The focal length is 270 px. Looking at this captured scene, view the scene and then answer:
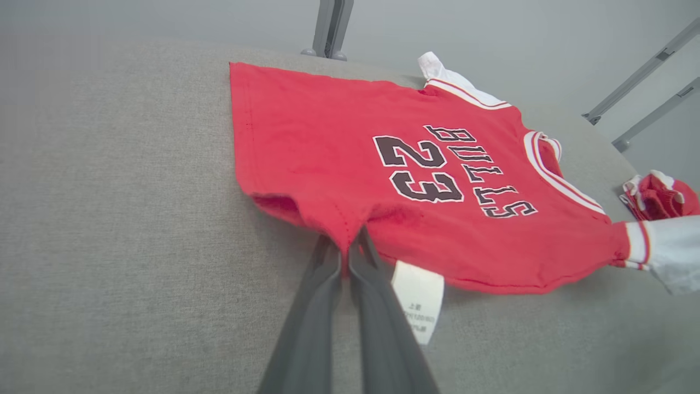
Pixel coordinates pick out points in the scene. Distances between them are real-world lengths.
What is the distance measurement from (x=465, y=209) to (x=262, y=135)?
0.684ft

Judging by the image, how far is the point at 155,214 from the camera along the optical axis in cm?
19.3

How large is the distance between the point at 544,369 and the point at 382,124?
277mm

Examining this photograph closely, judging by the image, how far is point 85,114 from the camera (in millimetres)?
225

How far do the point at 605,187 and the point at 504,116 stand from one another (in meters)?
0.191

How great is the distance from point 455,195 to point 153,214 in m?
0.264

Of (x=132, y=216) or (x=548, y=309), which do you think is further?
(x=548, y=309)

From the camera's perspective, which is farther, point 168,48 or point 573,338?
point 168,48

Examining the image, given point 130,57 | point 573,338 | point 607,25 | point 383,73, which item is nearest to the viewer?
point 573,338

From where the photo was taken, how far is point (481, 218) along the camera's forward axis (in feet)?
0.845

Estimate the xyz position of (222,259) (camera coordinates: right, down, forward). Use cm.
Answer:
(-8.9, 4.7, 18.9)

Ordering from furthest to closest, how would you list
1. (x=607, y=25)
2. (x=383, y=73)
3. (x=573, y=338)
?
1. (x=607, y=25)
2. (x=383, y=73)
3. (x=573, y=338)

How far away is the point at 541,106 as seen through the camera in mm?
529

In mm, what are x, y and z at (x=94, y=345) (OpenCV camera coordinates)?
(-146, 88, 147)

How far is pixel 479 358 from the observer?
0.208 meters

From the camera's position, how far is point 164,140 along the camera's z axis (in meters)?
0.229

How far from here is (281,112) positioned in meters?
0.282

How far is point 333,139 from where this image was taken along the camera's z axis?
10.96 inches

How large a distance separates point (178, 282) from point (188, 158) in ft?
0.337

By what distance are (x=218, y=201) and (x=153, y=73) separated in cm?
18.3

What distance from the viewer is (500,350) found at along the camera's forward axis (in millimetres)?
216

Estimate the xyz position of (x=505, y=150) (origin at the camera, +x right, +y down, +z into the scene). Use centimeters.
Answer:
(20.5, -5.5, 35.2)
